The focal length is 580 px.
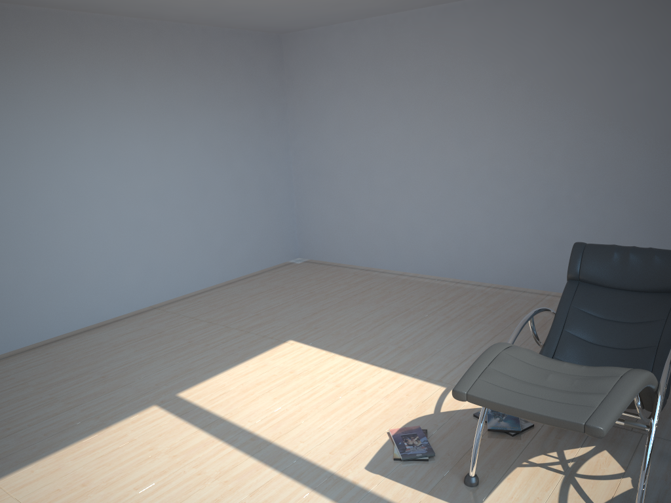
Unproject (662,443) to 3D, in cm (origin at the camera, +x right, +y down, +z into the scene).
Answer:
(181, 107, 322)

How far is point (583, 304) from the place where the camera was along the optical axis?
12.0 feet

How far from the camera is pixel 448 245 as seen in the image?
6.47 m

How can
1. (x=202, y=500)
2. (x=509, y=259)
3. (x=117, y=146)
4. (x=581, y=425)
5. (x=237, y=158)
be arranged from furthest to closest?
(x=237, y=158) → (x=509, y=259) → (x=117, y=146) → (x=202, y=500) → (x=581, y=425)

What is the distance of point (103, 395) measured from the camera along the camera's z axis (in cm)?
420

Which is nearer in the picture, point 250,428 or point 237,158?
point 250,428

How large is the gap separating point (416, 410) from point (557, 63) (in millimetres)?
3559

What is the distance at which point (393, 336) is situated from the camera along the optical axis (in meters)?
5.00

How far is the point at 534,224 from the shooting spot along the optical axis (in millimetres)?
5819

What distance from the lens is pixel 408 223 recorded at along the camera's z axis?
6.73m

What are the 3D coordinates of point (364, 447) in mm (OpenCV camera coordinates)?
(168, 1129, 3354)

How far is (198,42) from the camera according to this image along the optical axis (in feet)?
20.7

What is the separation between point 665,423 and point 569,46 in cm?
343

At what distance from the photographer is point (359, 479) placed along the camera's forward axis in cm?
305

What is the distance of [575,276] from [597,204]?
75.3 inches

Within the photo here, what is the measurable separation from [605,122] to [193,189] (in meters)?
4.21

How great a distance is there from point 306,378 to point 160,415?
1.06 meters

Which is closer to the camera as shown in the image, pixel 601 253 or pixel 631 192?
pixel 601 253

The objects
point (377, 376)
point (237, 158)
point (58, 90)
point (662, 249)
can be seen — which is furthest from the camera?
point (237, 158)

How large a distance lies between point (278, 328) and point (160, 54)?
10.1 feet

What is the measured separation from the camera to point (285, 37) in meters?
7.28

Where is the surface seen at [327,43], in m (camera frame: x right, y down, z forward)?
(-0.09, -2.47, 6.91)

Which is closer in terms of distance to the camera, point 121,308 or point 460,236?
point 121,308
